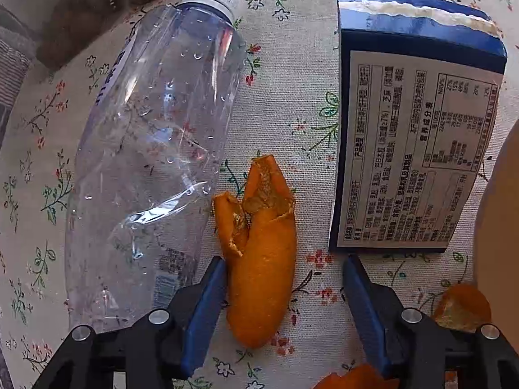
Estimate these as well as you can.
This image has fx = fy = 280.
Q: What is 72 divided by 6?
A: It is 12
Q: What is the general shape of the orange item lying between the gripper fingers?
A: Elongated, with a rounded lower end
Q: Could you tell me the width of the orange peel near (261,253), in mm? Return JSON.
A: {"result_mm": 28}
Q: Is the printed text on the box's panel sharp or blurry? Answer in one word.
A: Blurry
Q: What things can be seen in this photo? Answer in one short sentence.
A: A clear plastic bottle, a box with printed text, orange peel-like pieces, a floral cloth, part of a tan object and two dark gripper fingers are in view.
